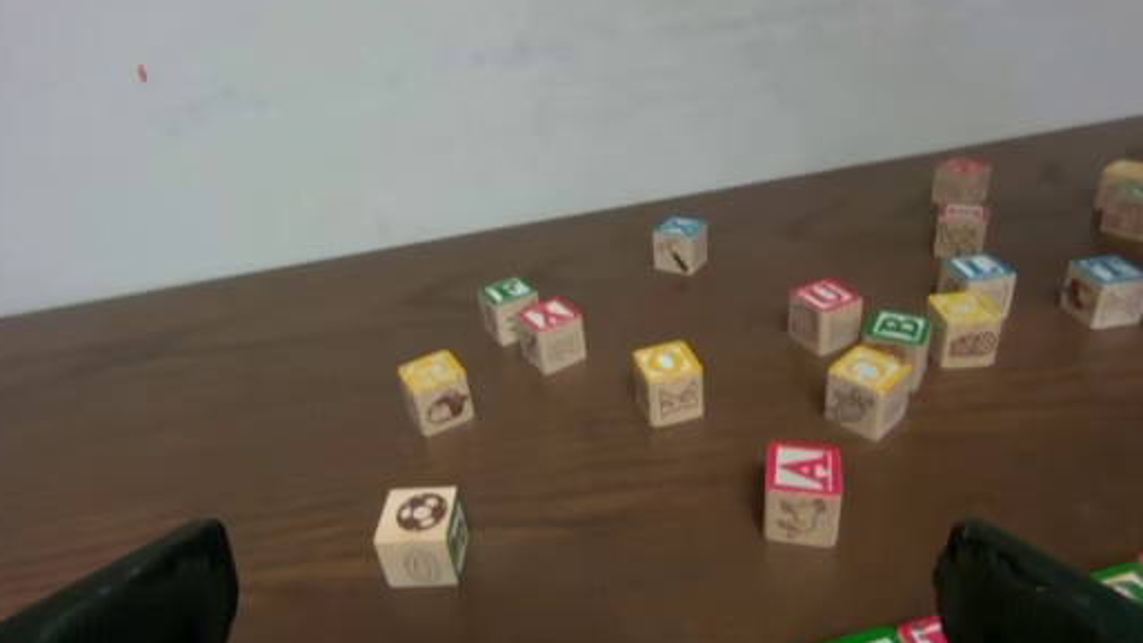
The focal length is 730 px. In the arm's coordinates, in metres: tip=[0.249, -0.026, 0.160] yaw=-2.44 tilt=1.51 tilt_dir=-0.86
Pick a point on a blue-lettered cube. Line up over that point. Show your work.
Blue-lettered cube: pixel (981, 274)
Spot straight below the gripper: below the image
Offset right in the image ≈ 0.223 m
Offset up in the image ≈ 0.310 m
Image right, in the arm's axes = (cos(yaw), sin(yaw)) = (cos(-2.44), sin(-2.44)) = (-0.764, -0.645)
Image up, in the arm's axes = (-sin(yaw), cos(yaw)) = (0.645, -0.764)
Move = offset right × image right + offset up × image up = 0.223 × (-0.764, -0.645) + 0.310 × (0.645, -0.764) = (0.030, -0.381) m
Target = tip + move = (0.249, -0.026) + (0.030, -0.381) = (0.279, -0.407) m
Length of the move = √(0.030² + (-0.381)²) = 0.382 m
Lined up before the move (within 0.02 m)? 0.382 ≥ 0.02, so no
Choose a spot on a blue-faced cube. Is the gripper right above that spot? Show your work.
Blue-faced cube: pixel (679, 236)
Spot straight below the gripper: below the image
Offset right in the image ≈ 0.057 m
Offset up in the image ≈ 0.404 m
Image right, in the arm's axes = (cos(yaw), sin(yaw)) = (cos(-2.44), sin(-2.44)) = (-0.764, -0.645)
Image up, in the arm's axes = (-sin(yaw), cos(yaw)) = (0.645, -0.764)
Move = offset right × image right + offset up × image up = 0.057 × (-0.764, -0.645) + 0.404 × (0.645, -0.764) = (0.217, -0.345) m
Target = tip + move = (0.249, -0.026) + (0.217, -0.345) = (0.466, -0.371) m
Length of the move = √(0.217² + (-0.345)²) = 0.408 m
Lined up (within 0.02 m)? 0.408 ≥ 0.02, so no
